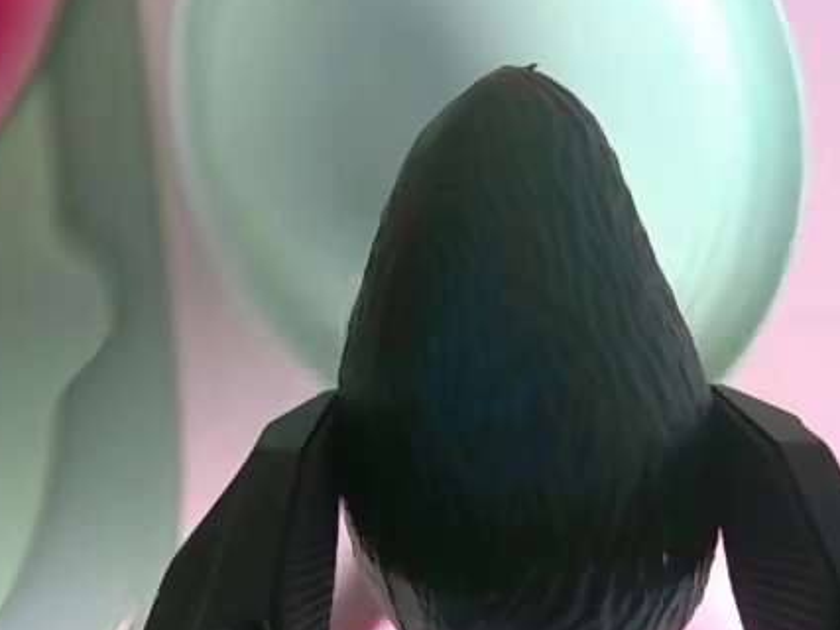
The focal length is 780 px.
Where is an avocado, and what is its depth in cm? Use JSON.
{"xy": [524, 402], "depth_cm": 9.5}
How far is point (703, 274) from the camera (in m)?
0.252
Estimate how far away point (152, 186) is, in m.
0.191
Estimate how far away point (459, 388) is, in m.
0.097
